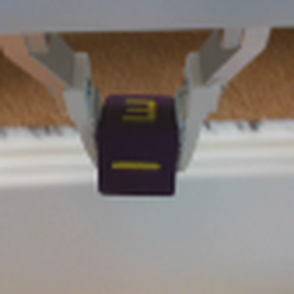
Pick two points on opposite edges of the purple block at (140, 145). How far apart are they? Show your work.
Real span ≈ 3.3 cm
Opposite edges: (99, 145), (176, 145)
Span in pixels = 176 − 99 = 77 px
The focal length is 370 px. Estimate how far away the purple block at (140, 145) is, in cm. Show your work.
Distance from the camera = focal length × real span ÷ span in pixels = 370 × 3.3 ÷ 77 = 15.9 cm
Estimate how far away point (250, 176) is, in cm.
24.9
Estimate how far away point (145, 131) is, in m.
0.156
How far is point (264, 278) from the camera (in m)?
0.240
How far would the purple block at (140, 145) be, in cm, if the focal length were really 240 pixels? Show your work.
Distance from the camera = focal length × real span ÷ span in pixels = 240 × 3.3 ÷ 77 = 10.3 cm
